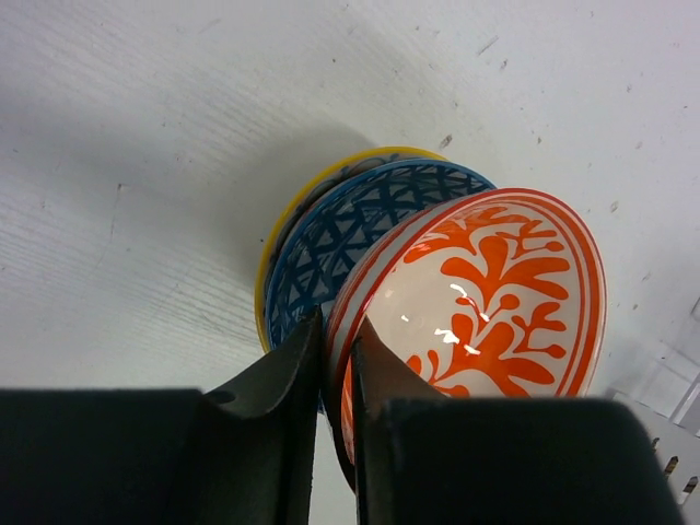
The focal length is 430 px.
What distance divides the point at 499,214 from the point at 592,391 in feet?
1.000

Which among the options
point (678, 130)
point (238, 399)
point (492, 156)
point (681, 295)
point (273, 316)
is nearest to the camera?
point (238, 399)

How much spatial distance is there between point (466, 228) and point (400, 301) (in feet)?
0.125

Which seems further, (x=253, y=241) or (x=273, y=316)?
(x=253, y=241)

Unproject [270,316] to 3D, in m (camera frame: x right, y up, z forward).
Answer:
(-0.033, -0.019, 0.161)

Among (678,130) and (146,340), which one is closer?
(146,340)

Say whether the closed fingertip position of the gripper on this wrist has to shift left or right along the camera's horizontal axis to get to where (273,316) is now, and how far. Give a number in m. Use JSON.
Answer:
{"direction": "left", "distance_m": 0.023}

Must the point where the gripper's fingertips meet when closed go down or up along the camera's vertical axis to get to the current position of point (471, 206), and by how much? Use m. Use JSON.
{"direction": "up", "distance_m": 0.043}

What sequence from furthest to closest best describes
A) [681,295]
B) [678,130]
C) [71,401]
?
[681,295], [678,130], [71,401]

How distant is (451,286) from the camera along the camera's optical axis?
0.581 ft

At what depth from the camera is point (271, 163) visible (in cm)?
20.4

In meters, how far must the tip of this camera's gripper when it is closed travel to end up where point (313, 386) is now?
0.030

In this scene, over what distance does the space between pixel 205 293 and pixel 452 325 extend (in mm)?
119

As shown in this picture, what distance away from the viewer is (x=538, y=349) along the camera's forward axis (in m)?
0.176

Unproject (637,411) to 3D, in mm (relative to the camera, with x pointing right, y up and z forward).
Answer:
(245, -128, 368)

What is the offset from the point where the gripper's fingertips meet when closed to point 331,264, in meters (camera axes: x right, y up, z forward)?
(-0.001, 0.025, 0.005)

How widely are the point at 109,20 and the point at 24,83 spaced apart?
4.0 cm

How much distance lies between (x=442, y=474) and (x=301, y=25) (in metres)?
0.205

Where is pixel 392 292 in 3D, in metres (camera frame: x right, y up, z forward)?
(0.014, -0.010, 0.166)

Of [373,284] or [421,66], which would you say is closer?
[373,284]

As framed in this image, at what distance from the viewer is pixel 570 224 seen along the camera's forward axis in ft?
0.496

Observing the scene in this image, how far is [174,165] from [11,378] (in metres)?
0.119

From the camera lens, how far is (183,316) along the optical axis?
20.9 centimetres

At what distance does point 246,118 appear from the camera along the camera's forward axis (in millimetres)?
193

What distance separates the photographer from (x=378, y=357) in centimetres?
9.9

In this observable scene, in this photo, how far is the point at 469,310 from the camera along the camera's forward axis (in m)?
0.182

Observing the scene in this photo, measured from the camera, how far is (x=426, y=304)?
0.577 feet
